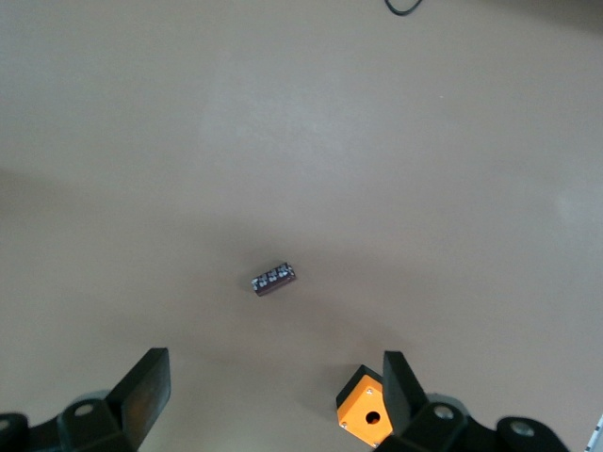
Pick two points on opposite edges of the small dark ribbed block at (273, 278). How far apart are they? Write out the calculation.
True size ≈ 6.5 cm
Edge pixels: (254, 289), (292, 269)
Size in the image = √((292 − 254)² + (289 − 269)²) = 43 px
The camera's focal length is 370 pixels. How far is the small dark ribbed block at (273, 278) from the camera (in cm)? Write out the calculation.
Distance = focal length × true size ÷ size in the image = 370 × 6.5 ÷ 43 = 55.9 cm
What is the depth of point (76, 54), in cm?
52.2
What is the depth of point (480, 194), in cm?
55.0
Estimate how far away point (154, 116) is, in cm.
53.5
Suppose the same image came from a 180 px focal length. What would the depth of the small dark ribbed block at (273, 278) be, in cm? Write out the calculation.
Distance = focal length × true size ÷ size in the image = 180 × 6.5 ÷ 43 = 27.2 cm
